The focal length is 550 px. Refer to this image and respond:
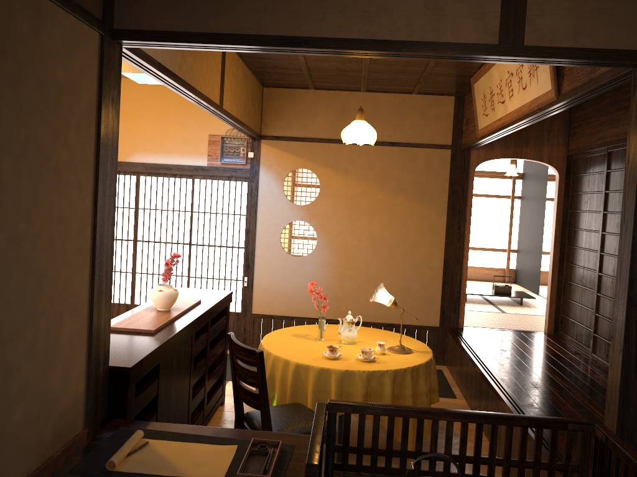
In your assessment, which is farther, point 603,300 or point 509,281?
point 509,281

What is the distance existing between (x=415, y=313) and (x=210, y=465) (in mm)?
4441

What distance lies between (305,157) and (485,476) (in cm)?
440

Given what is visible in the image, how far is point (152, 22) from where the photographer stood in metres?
2.39

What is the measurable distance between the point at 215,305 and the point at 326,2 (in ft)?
8.26

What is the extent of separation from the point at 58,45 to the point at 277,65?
338 centimetres

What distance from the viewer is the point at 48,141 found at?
6.46ft

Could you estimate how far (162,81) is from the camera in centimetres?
325

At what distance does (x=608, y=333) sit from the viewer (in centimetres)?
492

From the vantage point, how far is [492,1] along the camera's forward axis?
7.54ft

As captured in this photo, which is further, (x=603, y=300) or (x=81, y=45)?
(x=603, y=300)

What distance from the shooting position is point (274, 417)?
3297mm

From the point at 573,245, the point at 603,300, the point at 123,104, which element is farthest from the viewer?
the point at 123,104

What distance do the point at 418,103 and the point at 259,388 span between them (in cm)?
410

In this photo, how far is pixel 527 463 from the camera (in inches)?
91.6

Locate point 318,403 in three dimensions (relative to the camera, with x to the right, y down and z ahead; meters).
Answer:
(0.00, 0.77, 2.33)

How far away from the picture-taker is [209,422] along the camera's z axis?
4328mm

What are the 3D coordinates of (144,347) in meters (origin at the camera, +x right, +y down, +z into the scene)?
(-0.92, 0.66, 2.90)

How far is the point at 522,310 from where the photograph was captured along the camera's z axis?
7527mm

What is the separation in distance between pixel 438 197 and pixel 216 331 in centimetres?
306

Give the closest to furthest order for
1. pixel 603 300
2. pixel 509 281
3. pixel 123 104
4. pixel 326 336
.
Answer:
1. pixel 326 336
2. pixel 603 300
3. pixel 123 104
4. pixel 509 281

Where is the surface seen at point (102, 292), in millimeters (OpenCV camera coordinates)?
(-959, 310, 2453)

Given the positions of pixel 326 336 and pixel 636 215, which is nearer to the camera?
pixel 636 215
